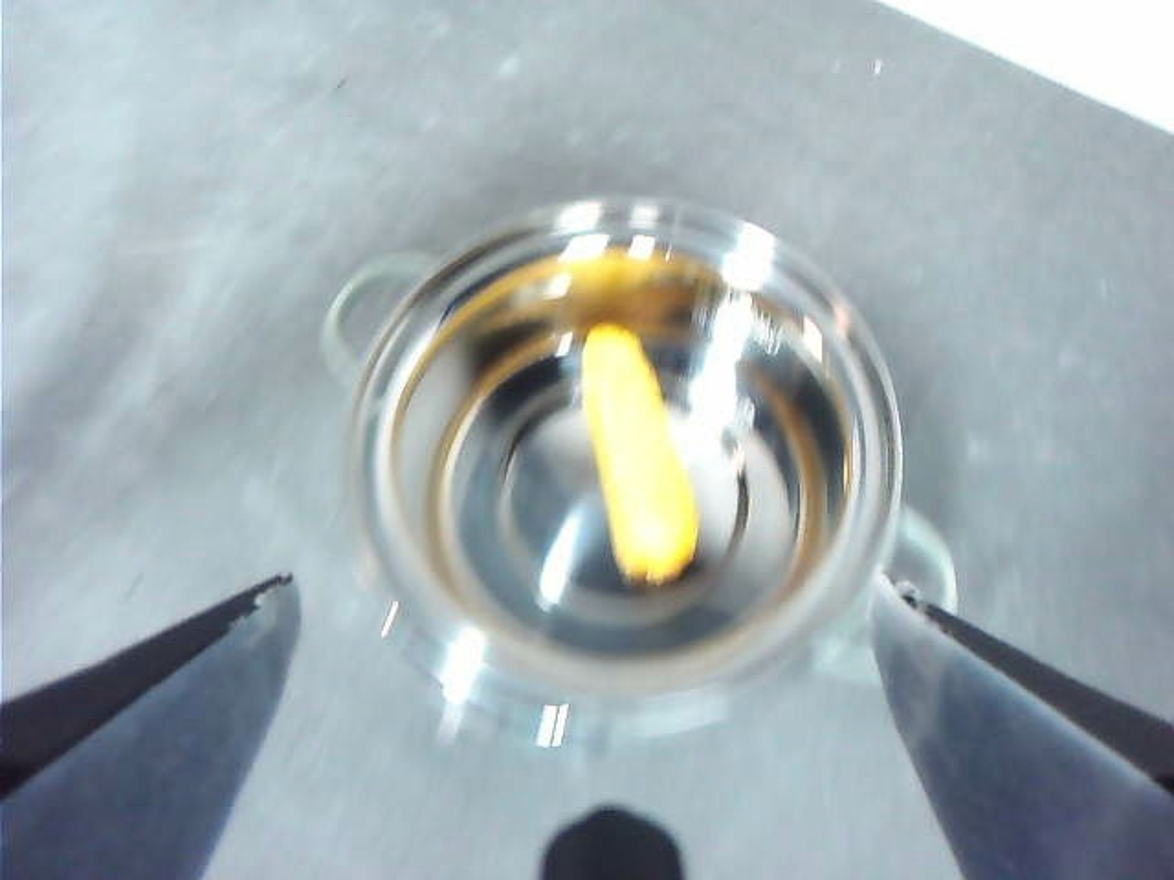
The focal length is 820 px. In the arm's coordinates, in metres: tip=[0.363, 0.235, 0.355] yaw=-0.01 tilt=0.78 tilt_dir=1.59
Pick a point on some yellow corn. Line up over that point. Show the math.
Yellow corn: at (637, 450)
Spot straight below the gripper: (610, 712)
Offset right in the image ≈ 0.012 m
Offset up in the image ≈ 0.120 m
Image right, in the arm's axes = (cos(yaw), sin(yaw)) = (cos(-0.01), sin(-0.01)) = (1.000, -0.010)
Image up, in the arm's axes = (-sin(yaw), cos(yaw)) = (0.010, 1.000)
Move = offset right × image right + offset up × image up = 0.012 × (1.000, -0.010) + 0.120 × (0.010, 1.000) = (0.013, 0.120) m
Goal = tip + move = (0.363, 0.235) + (0.013, 0.120) = (0.376, 0.355) m
Distance to move = √(0.013² + 0.120²) = 0.121 m
Already lined up (within 0.02 m)? 0.121 ≥ 0.02, so no
